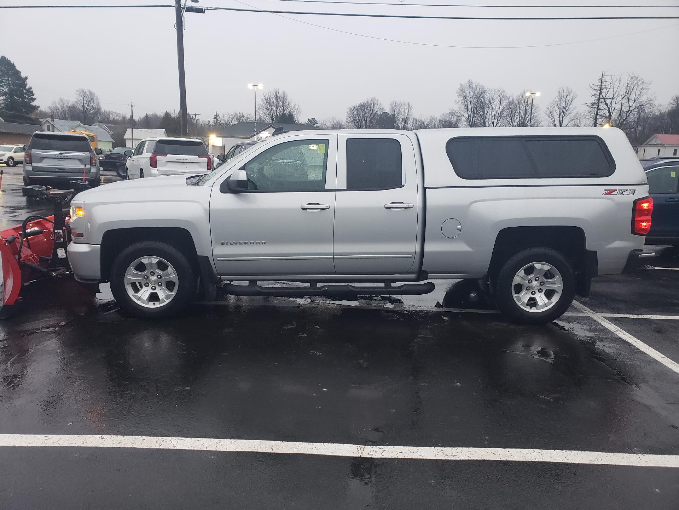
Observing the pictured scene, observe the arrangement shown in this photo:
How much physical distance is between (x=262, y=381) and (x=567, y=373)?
8.62 ft

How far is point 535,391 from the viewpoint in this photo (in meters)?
4.04

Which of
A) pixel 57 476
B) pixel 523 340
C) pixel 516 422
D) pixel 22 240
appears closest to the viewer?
pixel 57 476

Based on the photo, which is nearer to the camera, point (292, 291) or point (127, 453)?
point (127, 453)

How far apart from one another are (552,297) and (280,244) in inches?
119

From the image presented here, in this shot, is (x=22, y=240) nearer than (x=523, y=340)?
No

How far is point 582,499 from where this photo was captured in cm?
275

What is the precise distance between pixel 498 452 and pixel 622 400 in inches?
56.7

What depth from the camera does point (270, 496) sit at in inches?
107

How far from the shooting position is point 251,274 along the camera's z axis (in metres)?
5.41

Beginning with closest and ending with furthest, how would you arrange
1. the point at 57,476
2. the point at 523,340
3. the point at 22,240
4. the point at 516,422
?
1. the point at 57,476
2. the point at 516,422
3. the point at 523,340
4. the point at 22,240

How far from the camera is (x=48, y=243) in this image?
6.75m

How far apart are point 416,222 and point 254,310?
2202 mm

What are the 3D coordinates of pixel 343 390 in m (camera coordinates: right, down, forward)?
(0.03, 1.06, 3.96)

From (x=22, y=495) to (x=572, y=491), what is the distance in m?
2.98

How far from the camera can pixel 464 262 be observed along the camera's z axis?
17.7ft

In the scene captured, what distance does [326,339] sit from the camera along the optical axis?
5.05 metres

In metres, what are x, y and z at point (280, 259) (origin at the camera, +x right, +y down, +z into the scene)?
(-0.61, 0.05, 5.31)

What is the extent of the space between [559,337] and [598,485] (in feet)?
8.62

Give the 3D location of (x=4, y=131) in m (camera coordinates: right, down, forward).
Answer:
(-50.79, -18.61, 76.50)

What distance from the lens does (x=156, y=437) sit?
3.25 meters

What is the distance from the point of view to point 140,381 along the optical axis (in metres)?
4.05

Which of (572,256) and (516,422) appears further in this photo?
(572,256)
